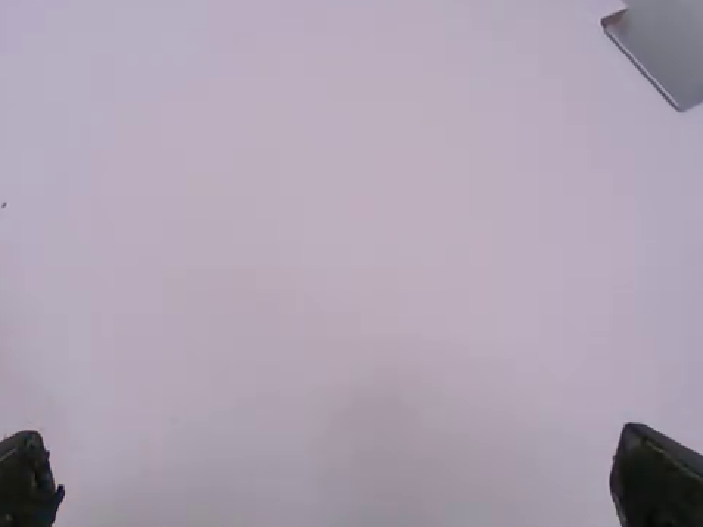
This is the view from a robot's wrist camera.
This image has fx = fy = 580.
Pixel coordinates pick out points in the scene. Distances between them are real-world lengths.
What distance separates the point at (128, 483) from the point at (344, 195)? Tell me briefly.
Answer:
About 12.2 cm.
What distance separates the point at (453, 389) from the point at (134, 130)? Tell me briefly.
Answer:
About 14.7 cm.
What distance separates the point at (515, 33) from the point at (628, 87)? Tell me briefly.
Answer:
About 6.4 cm.
